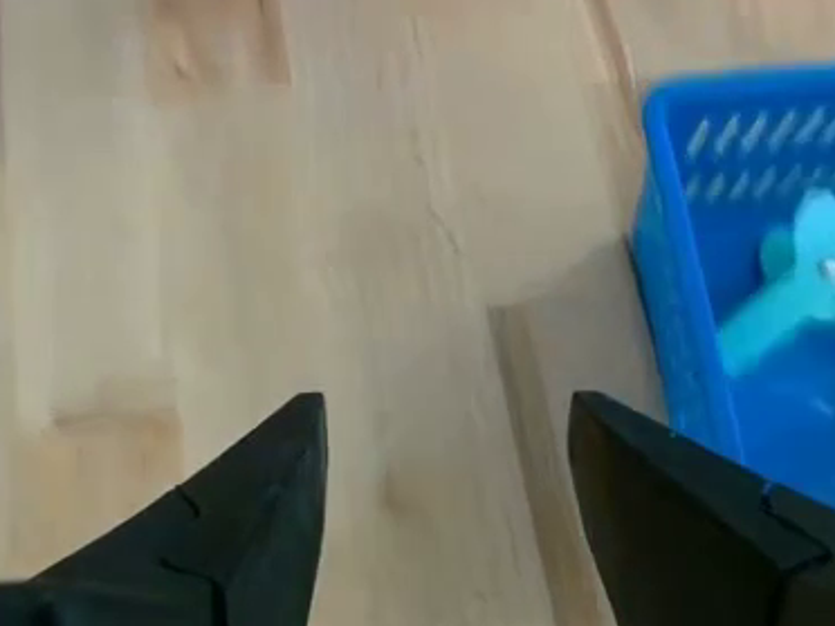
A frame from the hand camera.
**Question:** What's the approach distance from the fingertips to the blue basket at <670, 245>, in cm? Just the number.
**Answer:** 5.4

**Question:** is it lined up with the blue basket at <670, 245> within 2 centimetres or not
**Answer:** No.

